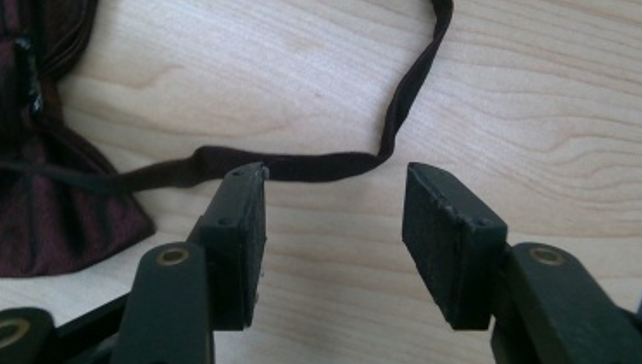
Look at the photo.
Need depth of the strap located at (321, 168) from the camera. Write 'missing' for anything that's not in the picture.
approx. 0.138 meters
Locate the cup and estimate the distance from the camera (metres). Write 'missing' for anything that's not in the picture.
missing
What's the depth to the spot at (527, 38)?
approx. 0.141 meters
